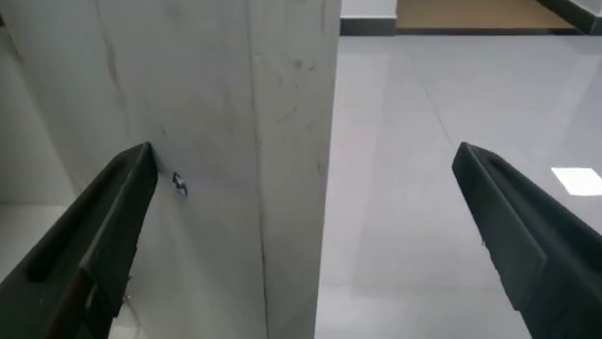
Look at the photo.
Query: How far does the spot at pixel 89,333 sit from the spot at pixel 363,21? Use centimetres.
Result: Measured in 3D, the distance from the spot at pixel 363,21 to the spot at pixel 89,333 is 175.1 cm.
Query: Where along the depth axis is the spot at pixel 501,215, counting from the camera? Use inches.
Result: The distance from the camera to the spot at pixel 501,215 is 3.8 in.
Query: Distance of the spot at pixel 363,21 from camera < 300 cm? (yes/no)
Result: Yes.
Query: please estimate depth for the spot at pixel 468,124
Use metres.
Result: Looking through the camera, the spot at pixel 468,124 is about 1.164 m away.
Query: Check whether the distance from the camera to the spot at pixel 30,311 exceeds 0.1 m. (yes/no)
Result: No.
